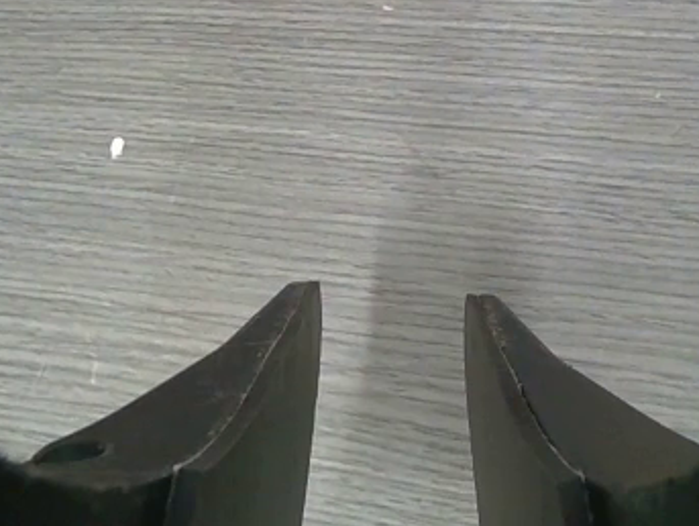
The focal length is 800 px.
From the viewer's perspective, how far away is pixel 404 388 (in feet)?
0.66

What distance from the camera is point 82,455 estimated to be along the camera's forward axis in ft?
0.25

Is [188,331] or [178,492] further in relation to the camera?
[188,331]

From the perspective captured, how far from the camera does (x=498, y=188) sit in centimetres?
19.2

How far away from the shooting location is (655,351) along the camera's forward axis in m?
0.18

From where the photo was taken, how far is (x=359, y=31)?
0.657 feet

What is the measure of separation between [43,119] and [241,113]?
2.30 inches

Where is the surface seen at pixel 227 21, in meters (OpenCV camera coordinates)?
(-0.032, -0.064, 0.210)

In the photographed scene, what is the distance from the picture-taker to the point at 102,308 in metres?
0.22

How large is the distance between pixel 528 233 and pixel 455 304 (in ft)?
0.08

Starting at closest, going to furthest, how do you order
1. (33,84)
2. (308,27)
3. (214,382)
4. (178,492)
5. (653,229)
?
(178,492), (214,382), (653,229), (308,27), (33,84)

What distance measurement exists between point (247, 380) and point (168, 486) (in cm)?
4.0

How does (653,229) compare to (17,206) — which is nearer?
(653,229)

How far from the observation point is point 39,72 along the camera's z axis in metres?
0.23

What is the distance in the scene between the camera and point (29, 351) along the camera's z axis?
0.745ft

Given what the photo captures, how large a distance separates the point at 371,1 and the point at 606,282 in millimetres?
91

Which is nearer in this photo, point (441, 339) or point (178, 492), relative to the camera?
point (178, 492)

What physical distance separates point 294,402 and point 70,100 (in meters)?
0.14

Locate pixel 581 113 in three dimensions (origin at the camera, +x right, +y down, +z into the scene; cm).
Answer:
(5.6, -3.6, 18.6)

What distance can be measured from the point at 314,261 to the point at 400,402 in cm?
4.1

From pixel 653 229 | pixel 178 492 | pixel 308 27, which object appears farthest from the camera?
pixel 308 27

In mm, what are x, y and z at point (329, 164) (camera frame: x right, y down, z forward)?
(-5, -25, 203)

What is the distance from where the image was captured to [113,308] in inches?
8.66
